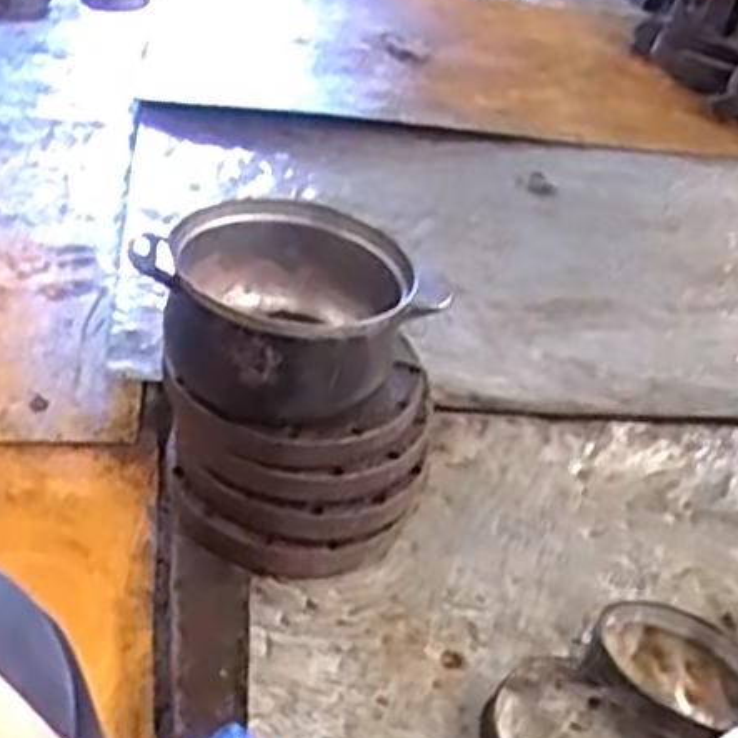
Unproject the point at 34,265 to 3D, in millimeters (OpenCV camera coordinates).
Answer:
(-450, -138, 1503)

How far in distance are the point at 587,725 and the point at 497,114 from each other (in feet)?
4.484

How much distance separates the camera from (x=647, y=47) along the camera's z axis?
8.510ft

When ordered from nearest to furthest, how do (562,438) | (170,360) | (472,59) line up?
(170,360)
(562,438)
(472,59)

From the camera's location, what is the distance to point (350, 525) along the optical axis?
1065mm

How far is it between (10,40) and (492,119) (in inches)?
39.76

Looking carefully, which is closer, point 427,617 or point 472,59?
point 427,617

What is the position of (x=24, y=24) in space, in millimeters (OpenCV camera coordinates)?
(-737, -738, 2363)

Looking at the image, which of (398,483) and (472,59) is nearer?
(398,483)

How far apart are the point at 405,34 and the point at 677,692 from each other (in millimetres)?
1800

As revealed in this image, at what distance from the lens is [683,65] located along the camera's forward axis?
2.481m

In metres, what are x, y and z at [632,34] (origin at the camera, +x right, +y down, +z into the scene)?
(0.608, -0.776, 2.657)

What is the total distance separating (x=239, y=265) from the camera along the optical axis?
45.10 inches

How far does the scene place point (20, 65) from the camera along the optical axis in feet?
7.258

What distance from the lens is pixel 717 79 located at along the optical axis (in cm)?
242.9

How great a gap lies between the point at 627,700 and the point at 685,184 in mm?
1188

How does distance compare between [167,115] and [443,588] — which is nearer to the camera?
[443,588]

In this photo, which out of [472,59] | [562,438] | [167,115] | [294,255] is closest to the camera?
[294,255]

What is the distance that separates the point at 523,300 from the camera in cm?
158.7

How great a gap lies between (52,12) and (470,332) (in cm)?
148.2

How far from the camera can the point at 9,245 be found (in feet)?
5.115

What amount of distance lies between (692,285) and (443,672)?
0.890 meters

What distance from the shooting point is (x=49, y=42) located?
2.303 meters
